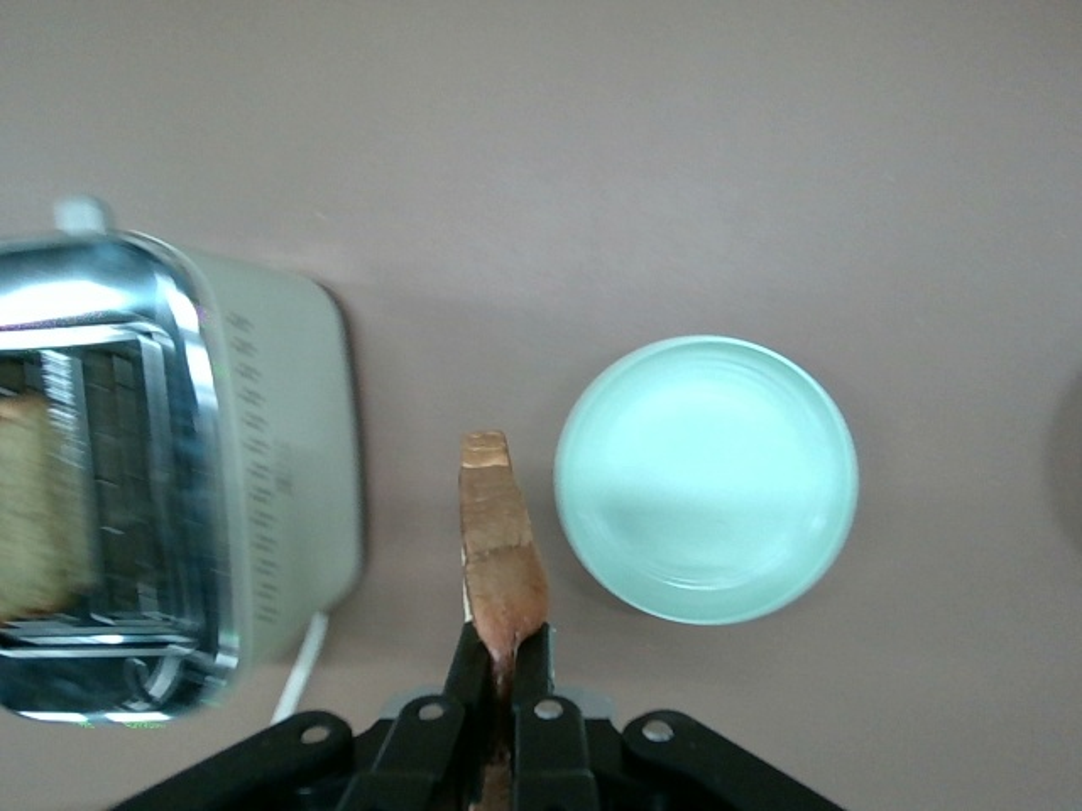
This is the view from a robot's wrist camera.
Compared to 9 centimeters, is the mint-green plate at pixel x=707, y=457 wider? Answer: yes
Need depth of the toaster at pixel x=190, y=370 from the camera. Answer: It's 31.2 centimeters away.
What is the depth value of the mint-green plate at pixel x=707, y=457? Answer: 46.2 centimeters, roughly.
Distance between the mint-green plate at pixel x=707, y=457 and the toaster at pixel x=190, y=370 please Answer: ~32.5 centimeters
